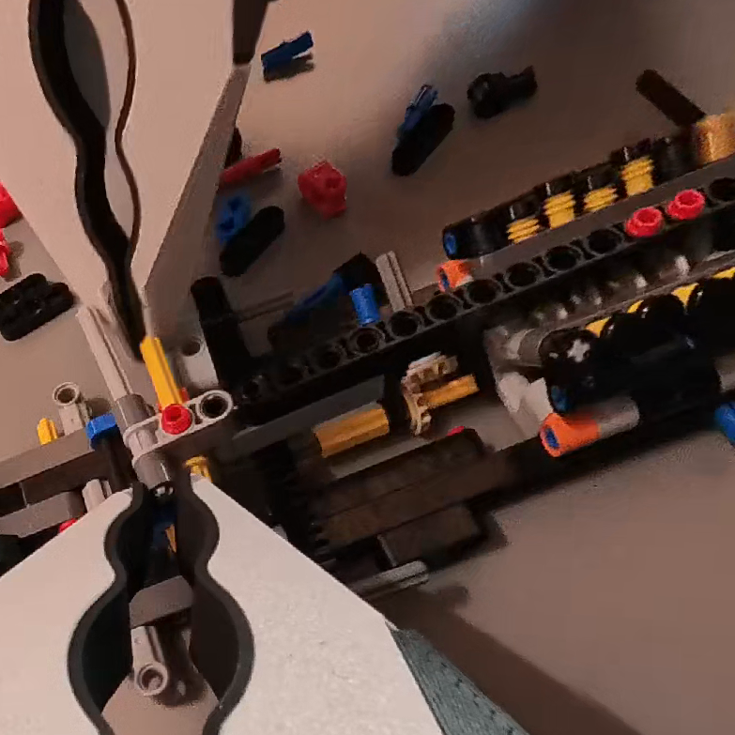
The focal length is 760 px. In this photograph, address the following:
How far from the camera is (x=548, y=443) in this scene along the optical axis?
0.169m

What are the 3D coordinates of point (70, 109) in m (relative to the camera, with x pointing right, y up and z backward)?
(-0.061, 0.049, -0.159)

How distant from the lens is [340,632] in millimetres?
93

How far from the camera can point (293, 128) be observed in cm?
25.3

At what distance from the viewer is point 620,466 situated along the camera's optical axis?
18.3 cm

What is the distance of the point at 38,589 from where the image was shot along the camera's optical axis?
0.090 metres

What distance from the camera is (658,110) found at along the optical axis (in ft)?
0.803

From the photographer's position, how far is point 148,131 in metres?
0.156

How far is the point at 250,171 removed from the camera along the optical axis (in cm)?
23.7

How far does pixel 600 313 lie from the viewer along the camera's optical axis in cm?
17.4
